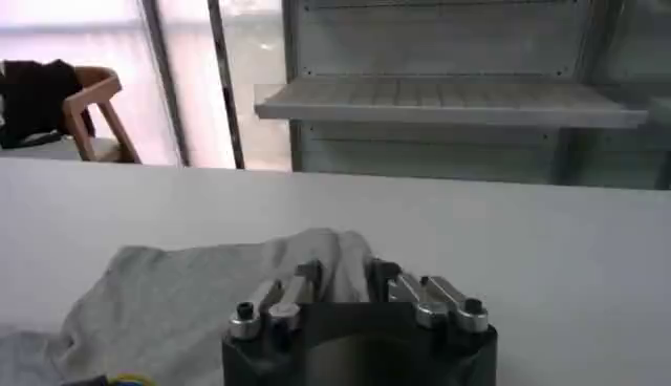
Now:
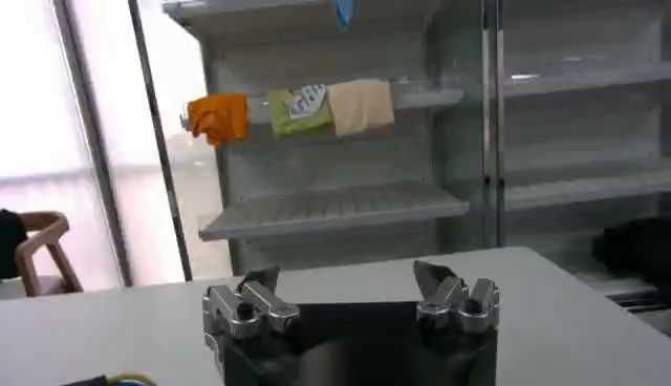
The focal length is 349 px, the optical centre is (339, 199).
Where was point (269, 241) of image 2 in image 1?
[338, 131]
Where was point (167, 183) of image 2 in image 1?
[214, 30]
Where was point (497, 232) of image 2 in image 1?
out of view
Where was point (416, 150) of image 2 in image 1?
[561, 28]
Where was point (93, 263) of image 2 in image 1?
[151, 131]
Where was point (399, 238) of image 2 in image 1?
[502, 150]
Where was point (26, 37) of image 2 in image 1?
out of view
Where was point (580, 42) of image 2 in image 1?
out of view
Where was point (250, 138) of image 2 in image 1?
out of view
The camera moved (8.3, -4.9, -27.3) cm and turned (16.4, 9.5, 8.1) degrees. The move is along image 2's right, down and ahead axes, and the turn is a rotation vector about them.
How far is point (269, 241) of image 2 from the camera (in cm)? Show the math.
In image 1: (338, 131)
Lens distortion: small
With the camera's turn undone = (338, 131) rotated by (-16.4, -9.5, -8.1) degrees = (277, 236)
Parallax in x = 277 − 269 = 8 px, too small to triangulate
Depth by eye ≈ 153.8 cm
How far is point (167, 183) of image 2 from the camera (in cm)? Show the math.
In image 1: (214, 30)
Lens distortion: small
With the camera's turn undone = (214, 30) rotated by (-16.4, -9.5, -8.1) degrees = (142, 155)
Parallax in y = 155 − 183 = -28 px
Pixels from centre = 155 − 199 = -44 px
Depth = (focal length × move down − pixels from centre × move ahead) ÷ parallax = (349 × (-4.9) − (-44) × (-27.3)) ÷ (-28) = (-1710.1 − 1201.2) ÷ (-28) = -2911.3 ÷ (-28) = 104.0 cm
